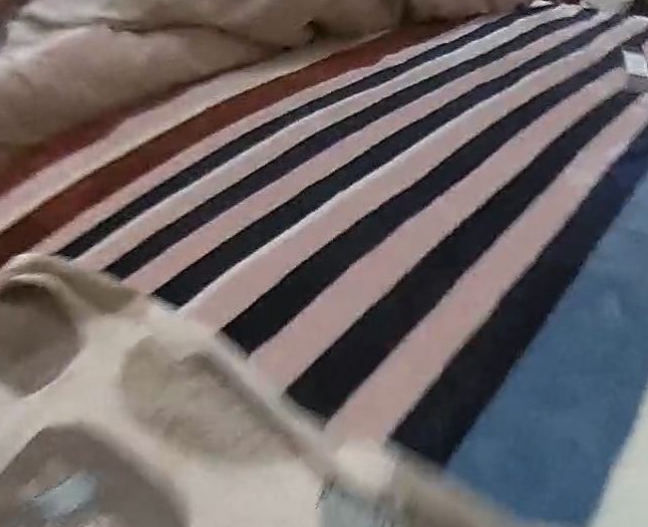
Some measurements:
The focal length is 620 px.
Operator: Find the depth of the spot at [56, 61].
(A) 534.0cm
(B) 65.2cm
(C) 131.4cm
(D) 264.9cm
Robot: (B)
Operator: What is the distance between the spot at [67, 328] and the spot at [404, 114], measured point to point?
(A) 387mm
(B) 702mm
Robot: (A)
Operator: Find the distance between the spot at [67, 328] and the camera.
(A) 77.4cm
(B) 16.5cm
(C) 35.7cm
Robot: (C)
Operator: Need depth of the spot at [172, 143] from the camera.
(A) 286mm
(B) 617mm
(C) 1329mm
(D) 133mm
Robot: (B)
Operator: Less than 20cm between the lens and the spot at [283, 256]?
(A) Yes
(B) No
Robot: (B)
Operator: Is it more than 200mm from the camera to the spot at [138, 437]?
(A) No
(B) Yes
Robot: (B)
